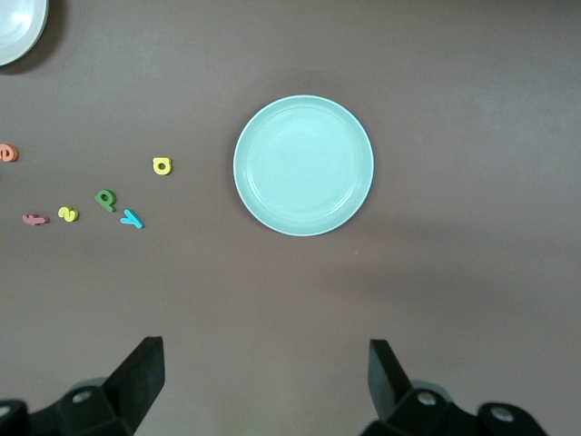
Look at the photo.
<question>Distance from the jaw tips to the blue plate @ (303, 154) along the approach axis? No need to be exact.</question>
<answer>Approx. 363 millimeters.</answer>
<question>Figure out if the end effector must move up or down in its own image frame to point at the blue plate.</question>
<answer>Up.</answer>
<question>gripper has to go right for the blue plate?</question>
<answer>Yes.</answer>
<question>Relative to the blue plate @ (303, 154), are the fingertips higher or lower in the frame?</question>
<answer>Lower.</answer>
